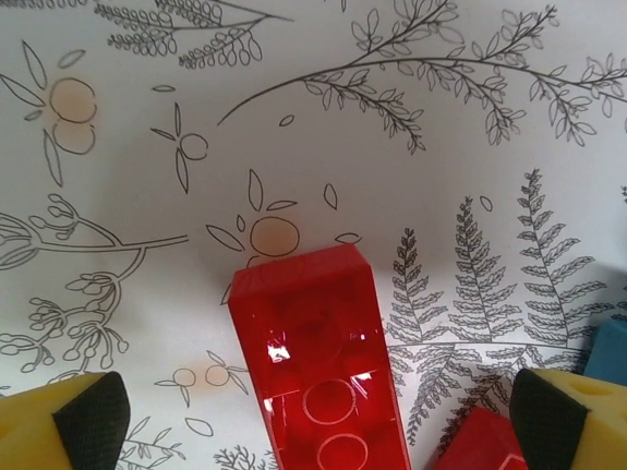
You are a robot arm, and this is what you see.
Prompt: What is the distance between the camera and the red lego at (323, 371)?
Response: 98 millimetres from the camera.

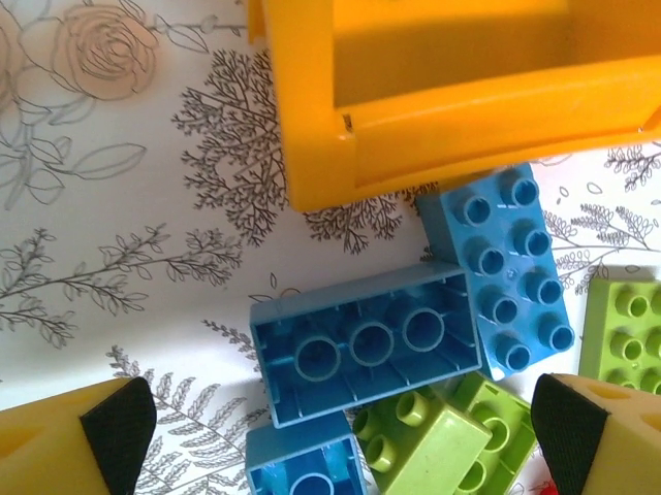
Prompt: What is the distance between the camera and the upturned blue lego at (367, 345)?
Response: 119 millimetres from the camera.

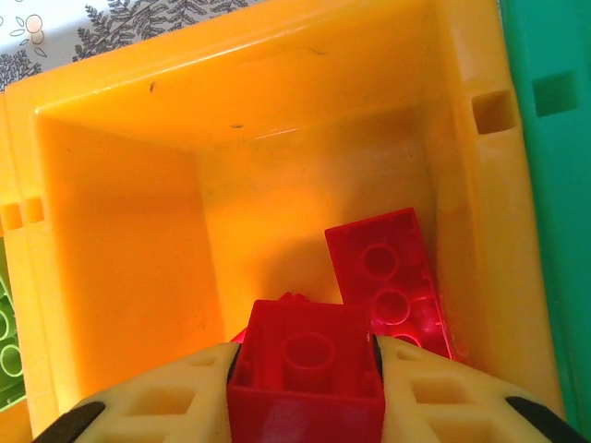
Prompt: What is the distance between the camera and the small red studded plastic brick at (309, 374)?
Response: 77 millimetres from the camera.

